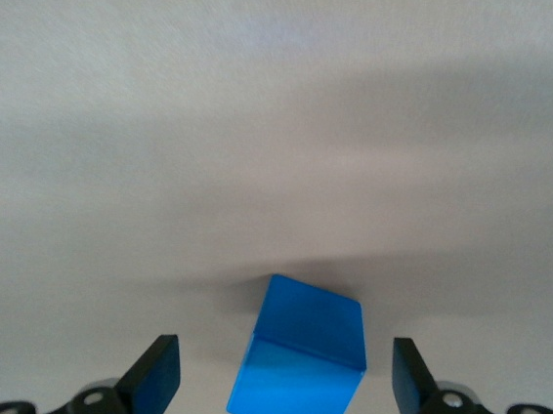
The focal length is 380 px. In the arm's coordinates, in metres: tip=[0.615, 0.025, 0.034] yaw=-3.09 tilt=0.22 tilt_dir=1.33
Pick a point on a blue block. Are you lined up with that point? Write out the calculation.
Blue block: at (305, 360)
Where the gripper would land: (290, 348)
Error right in the image ≈ 0.007 m
Error up in the image ≈ 0.006 m (as if seen from straight overhead; perspective puts the point's pixel below the landing spot)
Image right, in the arm's axes = (cos(yaw), sin(yaw)) = (cos(-3.09), sin(-3.09)) = (-0.999, -0.052)
Image up, in the arm's axes = (-sin(yaw), cos(yaw)) = (0.052, -0.999)
Move = error right × image right + error up × image up = 0.007 × (-0.999, -0.052) + 0.006 × (0.052, -0.999) = (-0.007, -0.006) m
Goal = tip + move = (0.615, 0.025) + (-0.007, -0.006) = (0.608, 0.019) m
Length of the move = √((-0.007)² + (-0.006)²) = 0.009 m
Lined up (within 0.02 m)? 0.009 < 0.02, so yes
